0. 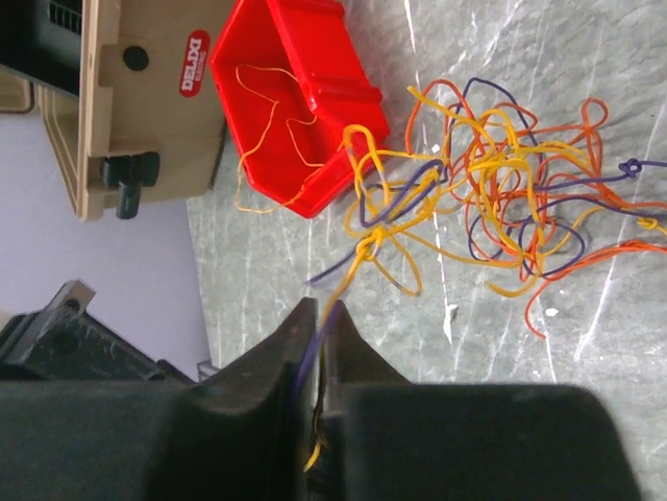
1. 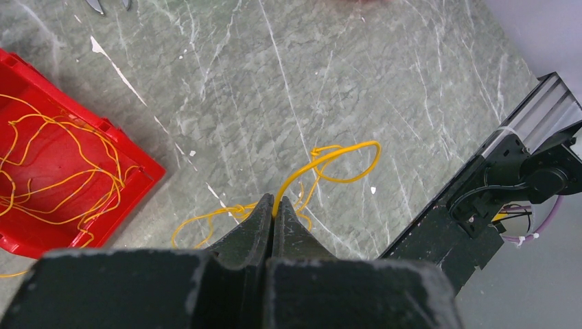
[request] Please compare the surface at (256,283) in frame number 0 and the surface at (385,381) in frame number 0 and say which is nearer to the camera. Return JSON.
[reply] {"answer": "surface at (385,381) in frame number 0"}
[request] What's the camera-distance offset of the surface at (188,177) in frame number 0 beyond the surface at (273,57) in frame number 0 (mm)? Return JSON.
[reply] {"answer_mm": 157}
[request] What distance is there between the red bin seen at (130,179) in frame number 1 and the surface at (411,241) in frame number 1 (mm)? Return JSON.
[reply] {"answer_mm": 363}
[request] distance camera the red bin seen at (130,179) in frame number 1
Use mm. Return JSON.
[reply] {"answer_mm": 286}
